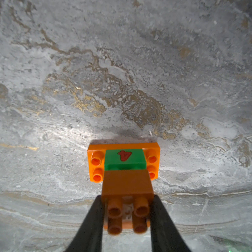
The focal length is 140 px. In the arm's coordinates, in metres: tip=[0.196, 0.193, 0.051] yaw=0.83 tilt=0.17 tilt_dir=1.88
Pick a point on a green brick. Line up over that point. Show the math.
Green brick: pixel (125, 160)
Where the gripper would land: (129, 203)
Error right in the picture ≈ -0.001 m
Error up in the picture ≈ 0.019 m
Picture right, in the arm's axes = (cos(yaw), sin(yaw)) = (cos(0.83), sin(0.83)) = (0.675, 0.738)
Picture up, in the arm's axes = (-sin(yaw), cos(yaw)) = (-0.738, 0.675)
Move = error right × picture right + error up × picture up = -0.001 × (0.675, 0.738) + 0.019 × (-0.738, 0.675) = (-0.015, 0.012) m
Goal = tip + move = (0.196, 0.193) + (-0.015, 0.012) = (0.181, 0.205) m
Length of the move = √((-0.015)² + 0.012²) = 0.019 m
Lined up already (within 0.02 m)? 0.019 < 0.02, so yes
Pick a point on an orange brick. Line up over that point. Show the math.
Orange brick: pixel (127, 183)
Where the gripper would land: (129, 203)
Error right in the picture ≈ -0.001 m
Error up in the picture ≈ 0.016 m
Picture right, in the arm's axes = (cos(yaw), sin(yaw)) = (cos(0.83), sin(0.83)) = (0.675, 0.738)
Picture up, in the arm's axes = (-sin(yaw), cos(yaw)) = (-0.738, 0.675)
Move = error right × picture right + error up × picture up = -0.001 × (0.675, 0.738) + 0.016 × (-0.738, 0.675) = (-0.012, 0.010) m
Goal = tip + move = (0.196, 0.193) + (-0.012, 0.010) = (0.184, 0.203) m
Length of the move = √((-0.012)² + 0.010²) = 0.016 m
Lined up already (within 0.02 m)? 0.016 < 0.02, so yes
